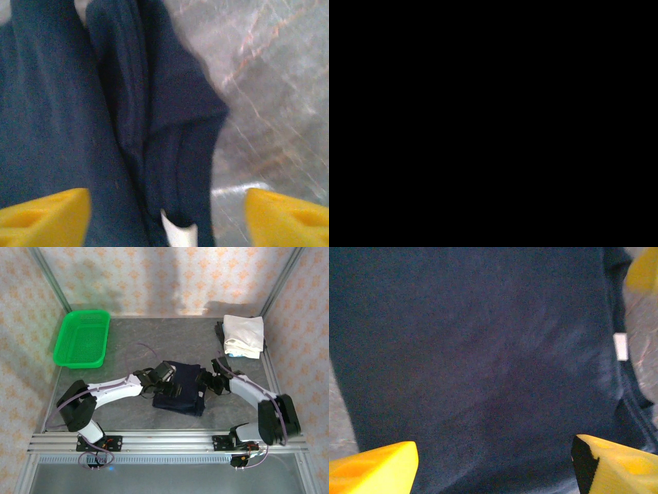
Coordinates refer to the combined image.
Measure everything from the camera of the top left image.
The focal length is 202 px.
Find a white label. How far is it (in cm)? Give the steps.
Position in the image: (178, 234)
Opposite edges: (164, 228), (197, 228)
Size in pixels = 197 - 164 = 33 px
Real size ≈ 2.1 cm
Distance = focal length × real size / size in pixels = 202 × 2.1 / 33 = 12.9 cm
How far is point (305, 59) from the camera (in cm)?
8.8
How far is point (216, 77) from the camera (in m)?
0.10
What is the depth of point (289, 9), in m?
0.09
